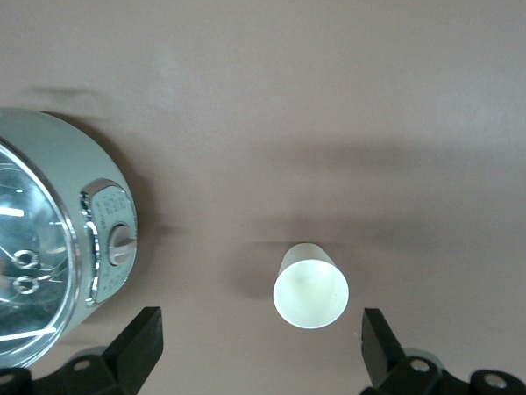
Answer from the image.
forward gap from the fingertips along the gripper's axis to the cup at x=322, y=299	180 mm
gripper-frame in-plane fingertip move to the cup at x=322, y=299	right by 50 mm, then down by 58 mm
